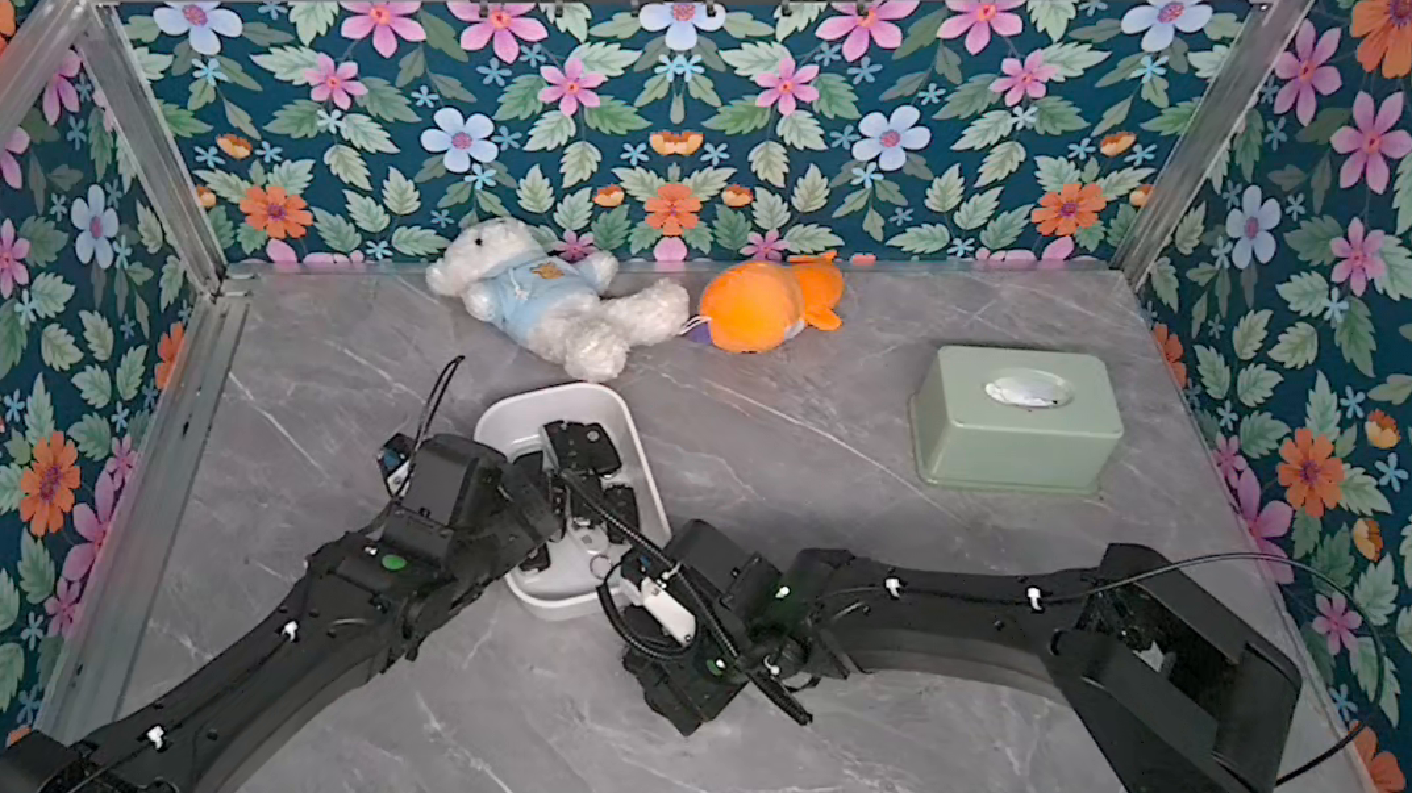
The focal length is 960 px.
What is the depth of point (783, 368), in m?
1.128
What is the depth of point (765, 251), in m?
1.248
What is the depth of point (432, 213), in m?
1.195
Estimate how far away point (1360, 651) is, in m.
0.898
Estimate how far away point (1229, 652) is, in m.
0.491
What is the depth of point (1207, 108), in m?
1.059
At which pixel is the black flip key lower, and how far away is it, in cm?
(579, 451), 101.4 cm
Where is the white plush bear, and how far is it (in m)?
(569, 313), 1.053 m
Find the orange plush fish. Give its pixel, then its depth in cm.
(748, 307), 109.1 cm
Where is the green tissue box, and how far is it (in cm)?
(1045, 421), 97.1 cm
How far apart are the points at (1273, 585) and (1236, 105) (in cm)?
51.0
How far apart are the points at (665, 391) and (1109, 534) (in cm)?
49.3
